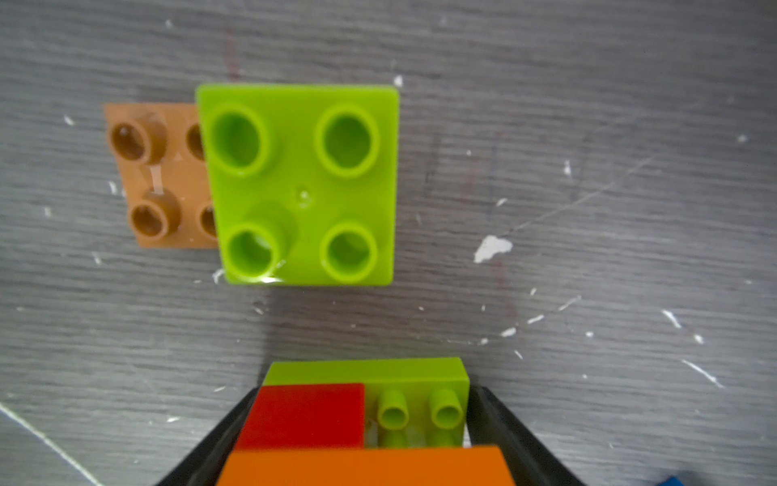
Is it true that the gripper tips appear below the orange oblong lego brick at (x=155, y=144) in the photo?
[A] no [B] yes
[B] yes
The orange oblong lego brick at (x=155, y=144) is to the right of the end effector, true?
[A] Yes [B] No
[B] No
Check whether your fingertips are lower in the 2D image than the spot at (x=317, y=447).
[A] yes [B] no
[B] no
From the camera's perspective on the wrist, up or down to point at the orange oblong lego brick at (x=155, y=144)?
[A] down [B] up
[B] up
